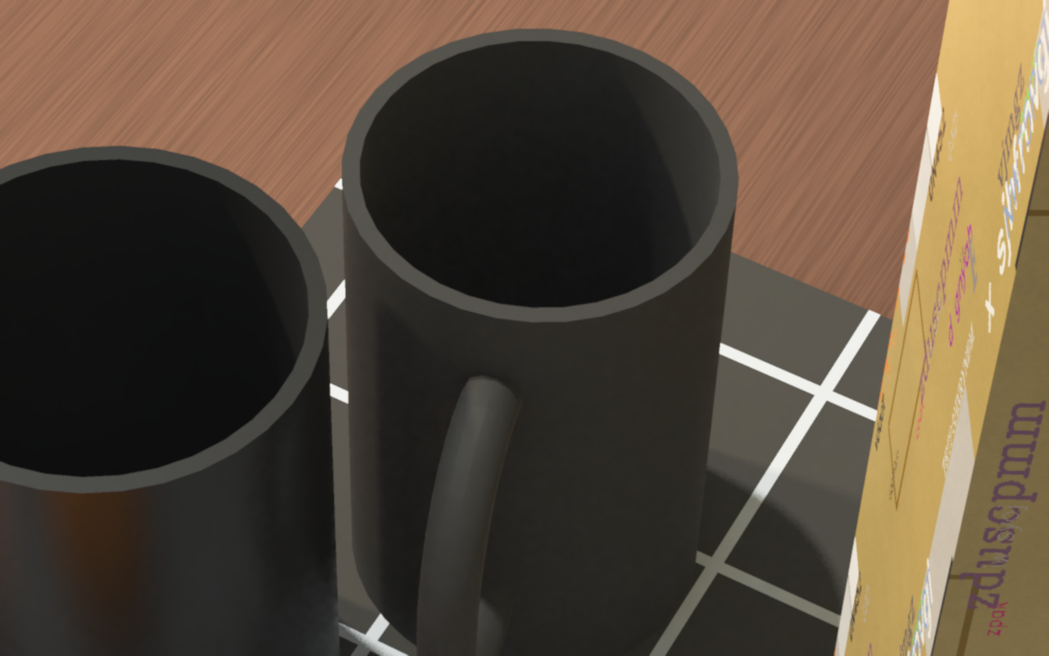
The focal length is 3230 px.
The spot at pixel (35, 561) vs the spot at pixel (338, 340): is the first one nearer the camera? True or false? Answer: true
Does the mug at (524, 390) fall at a range of less than 120 centimeters from the camera? True or false? Answer: true
Compute the depth of the spot at pixel (649, 252) in camera coordinates. (in cm) Answer: 58.4
So how far away from us is the spot at pixel (70, 402) in this picture in cm? Answer: 57.1
